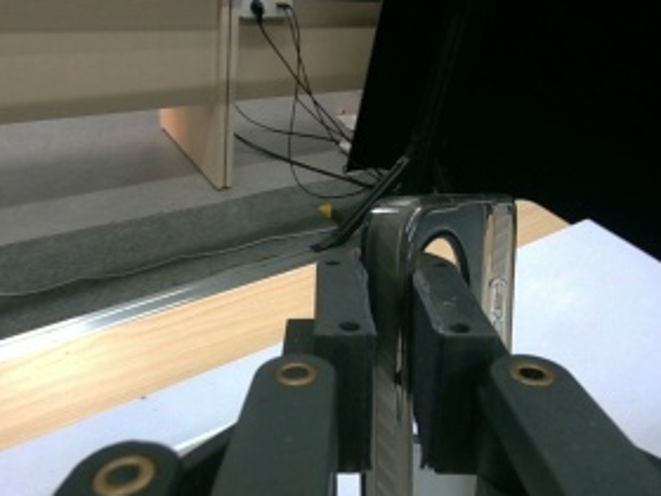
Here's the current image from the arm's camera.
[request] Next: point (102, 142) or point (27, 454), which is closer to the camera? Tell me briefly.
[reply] Looks like point (27, 454).
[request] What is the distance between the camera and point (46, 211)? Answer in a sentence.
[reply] The depth is 5.3 ft.
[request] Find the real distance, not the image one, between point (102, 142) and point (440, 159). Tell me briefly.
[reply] ~4.3 ft
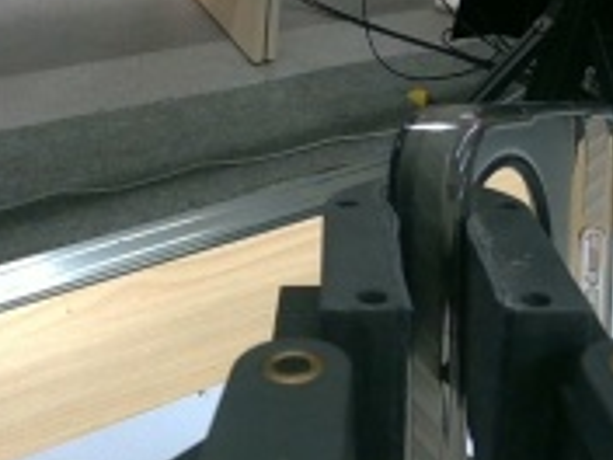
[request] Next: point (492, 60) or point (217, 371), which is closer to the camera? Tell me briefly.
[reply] Looks like point (217, 371).
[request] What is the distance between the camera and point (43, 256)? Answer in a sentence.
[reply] The depth is 4.3 ft.
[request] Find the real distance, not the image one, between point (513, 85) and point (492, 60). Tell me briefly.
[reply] ~0.8 ft
